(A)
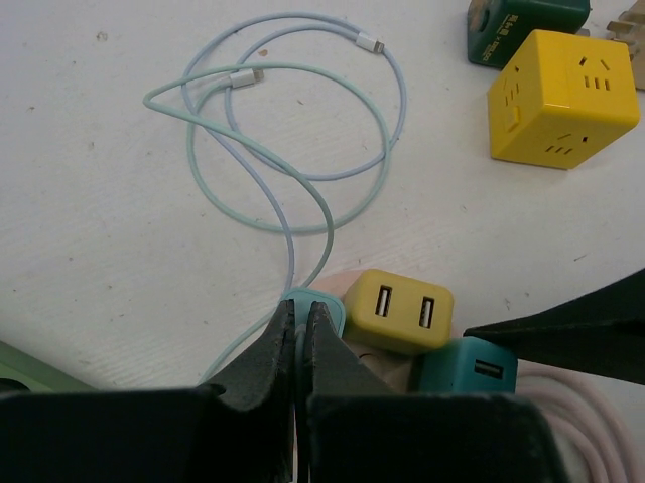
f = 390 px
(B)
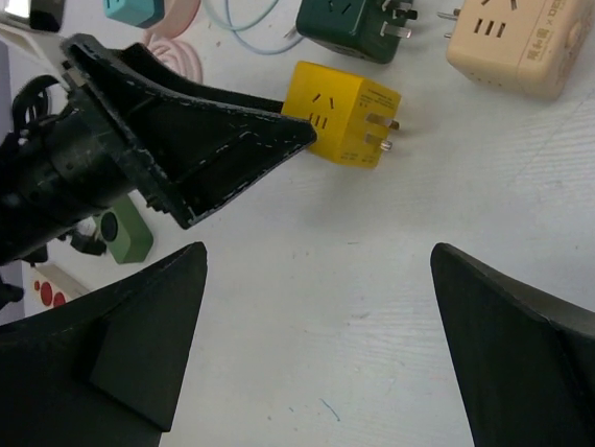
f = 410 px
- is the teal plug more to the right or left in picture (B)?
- Left
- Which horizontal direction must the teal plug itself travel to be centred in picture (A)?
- Left
